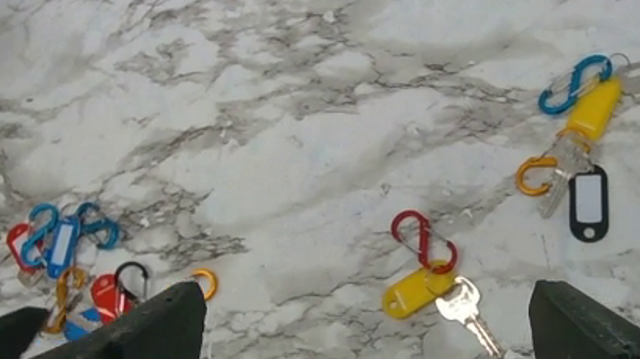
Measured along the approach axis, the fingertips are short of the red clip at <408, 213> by 17.1 cm.
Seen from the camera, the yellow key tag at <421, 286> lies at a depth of 37.5 cm.
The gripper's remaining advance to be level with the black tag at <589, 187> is 16.4 cm.
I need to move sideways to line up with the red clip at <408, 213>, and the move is 1.8 cm right.
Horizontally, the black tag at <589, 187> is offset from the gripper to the right.
